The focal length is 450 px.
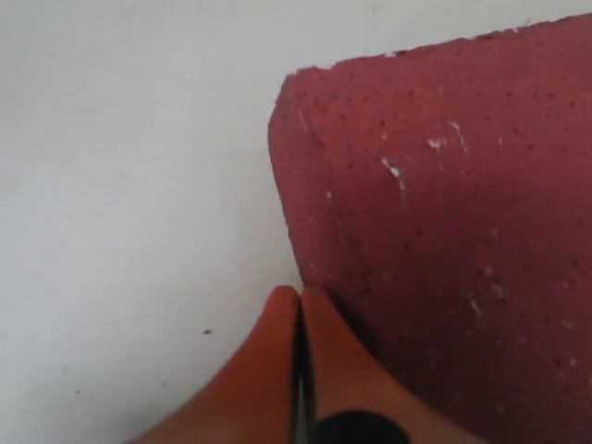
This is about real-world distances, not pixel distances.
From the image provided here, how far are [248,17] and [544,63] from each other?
95 millimetres

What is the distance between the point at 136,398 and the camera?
132 mm

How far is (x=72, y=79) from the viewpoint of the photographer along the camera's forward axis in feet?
0.472

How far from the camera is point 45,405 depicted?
0.417 feet

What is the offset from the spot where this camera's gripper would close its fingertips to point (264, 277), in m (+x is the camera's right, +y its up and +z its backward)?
(-0.011, 0.008, -0.026)

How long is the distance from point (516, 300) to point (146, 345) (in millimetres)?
101

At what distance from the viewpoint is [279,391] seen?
71 mm

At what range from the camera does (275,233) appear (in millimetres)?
148

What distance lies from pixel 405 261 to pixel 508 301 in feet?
0.080

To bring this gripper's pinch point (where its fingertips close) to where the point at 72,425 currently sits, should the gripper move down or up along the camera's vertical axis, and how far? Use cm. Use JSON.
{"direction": "down", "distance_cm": 3.0}

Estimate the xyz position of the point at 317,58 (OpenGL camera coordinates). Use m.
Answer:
(0.008, 0.051, -0.161)

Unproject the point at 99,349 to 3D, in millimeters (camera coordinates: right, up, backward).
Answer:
(-56, -42, -132)

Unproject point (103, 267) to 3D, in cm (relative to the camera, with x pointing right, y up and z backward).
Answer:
(-5.7, -2.0, -13.6)

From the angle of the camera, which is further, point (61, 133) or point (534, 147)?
point (61, 133)

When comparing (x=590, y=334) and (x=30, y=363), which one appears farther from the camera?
(x=30, y=363)

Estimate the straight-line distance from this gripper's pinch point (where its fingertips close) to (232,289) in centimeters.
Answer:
3.1

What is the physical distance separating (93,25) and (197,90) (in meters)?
0.038

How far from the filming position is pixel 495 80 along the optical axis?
0.111 metres

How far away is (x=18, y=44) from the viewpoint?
0.142m

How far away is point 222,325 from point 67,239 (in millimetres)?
53

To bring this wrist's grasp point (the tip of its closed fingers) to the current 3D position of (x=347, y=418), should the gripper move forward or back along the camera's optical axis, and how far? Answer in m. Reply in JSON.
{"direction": "back", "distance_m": 0.056}

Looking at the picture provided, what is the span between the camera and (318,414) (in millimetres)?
65

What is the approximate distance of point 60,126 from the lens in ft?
0.462

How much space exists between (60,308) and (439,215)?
0.108 metres
